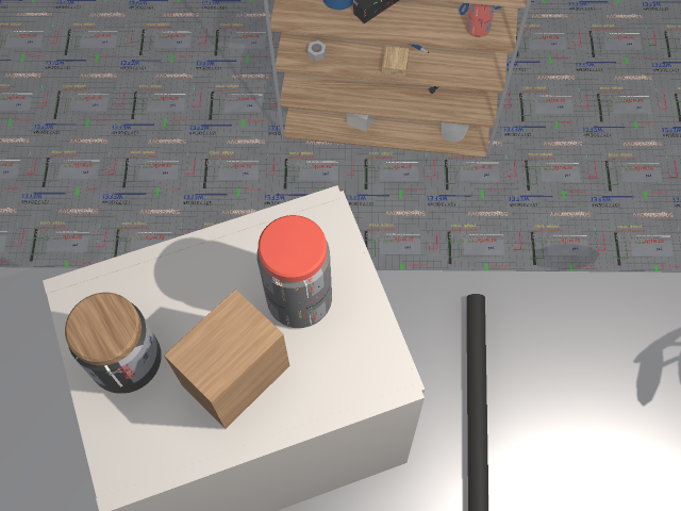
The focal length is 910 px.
The camera is separated from the spot at x=304, y=361 by 88.0 centimeters.
The distance between the lens and the block at x=229, y=358 is 78.3 centimeters.
Looking through the camera, the jar at x=295, y=270 is about 77.9 centimeters away.
From the viewpoint of this photo, the spot at x=126, y=237 is 226.6 centimeters away.
Depth-wise, of the spot at x=481, y=359 and the spot at x=254, y=339, the nearer is the spot at x=254, y=339.
In the real scene, the jar at x=295, y=270 and the block at x=229, y=358 are separated by 9.4 centimeters, point to point.
